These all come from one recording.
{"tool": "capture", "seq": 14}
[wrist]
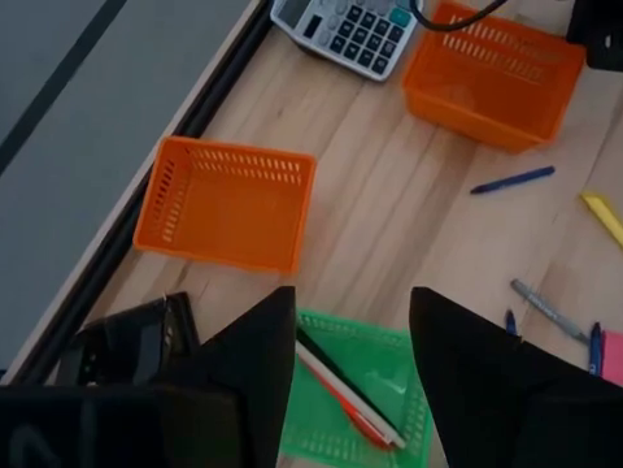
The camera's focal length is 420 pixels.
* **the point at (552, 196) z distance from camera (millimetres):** 422
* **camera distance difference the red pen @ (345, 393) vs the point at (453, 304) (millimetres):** 278
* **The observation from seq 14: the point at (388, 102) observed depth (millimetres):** 461
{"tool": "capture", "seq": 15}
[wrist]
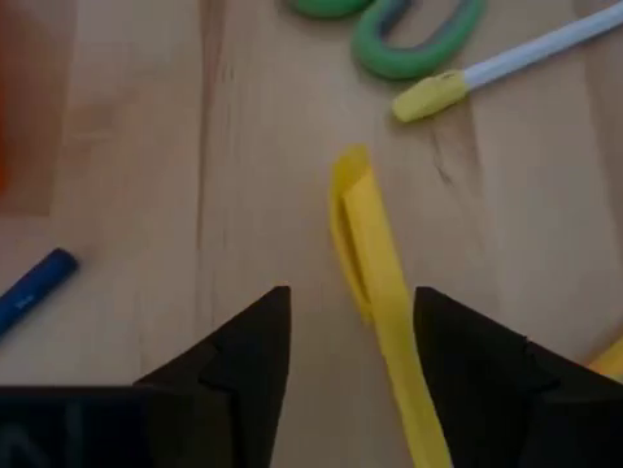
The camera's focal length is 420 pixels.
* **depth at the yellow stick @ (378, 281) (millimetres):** 125
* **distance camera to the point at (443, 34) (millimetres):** 148
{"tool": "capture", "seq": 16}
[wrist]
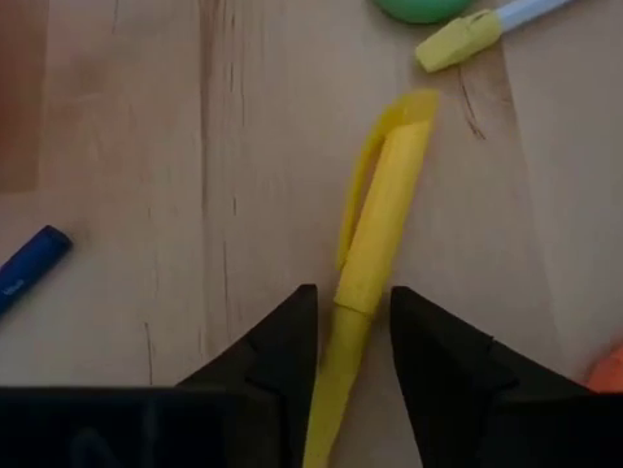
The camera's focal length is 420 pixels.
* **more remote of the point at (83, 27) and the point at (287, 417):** point at (83, 27)
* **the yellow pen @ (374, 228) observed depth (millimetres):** 92
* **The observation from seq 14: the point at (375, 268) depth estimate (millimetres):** 418
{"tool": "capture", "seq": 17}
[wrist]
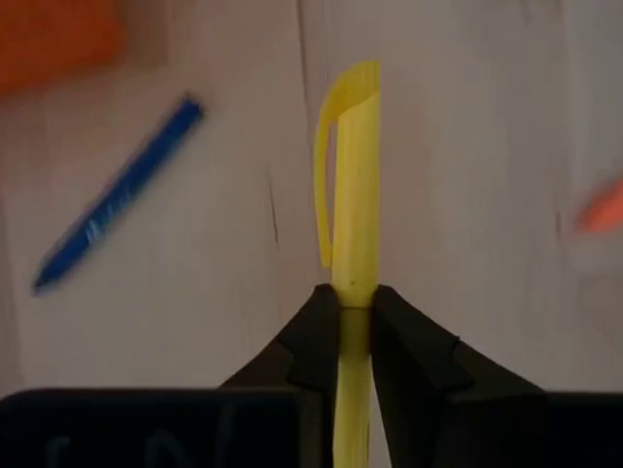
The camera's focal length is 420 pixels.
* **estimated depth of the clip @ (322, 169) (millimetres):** 148
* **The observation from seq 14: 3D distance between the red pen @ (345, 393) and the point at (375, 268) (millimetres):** 122
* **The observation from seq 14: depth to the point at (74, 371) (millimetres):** 341
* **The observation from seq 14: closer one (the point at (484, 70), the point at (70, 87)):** point at (484, 70)
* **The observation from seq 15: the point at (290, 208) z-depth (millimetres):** 134
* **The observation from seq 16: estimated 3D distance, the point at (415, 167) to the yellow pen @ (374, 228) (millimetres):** 17
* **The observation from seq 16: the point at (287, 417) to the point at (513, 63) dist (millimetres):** 96
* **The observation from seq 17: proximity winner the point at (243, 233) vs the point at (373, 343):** point at (373, 343)
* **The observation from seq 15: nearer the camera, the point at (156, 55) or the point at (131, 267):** point at (131, 267)
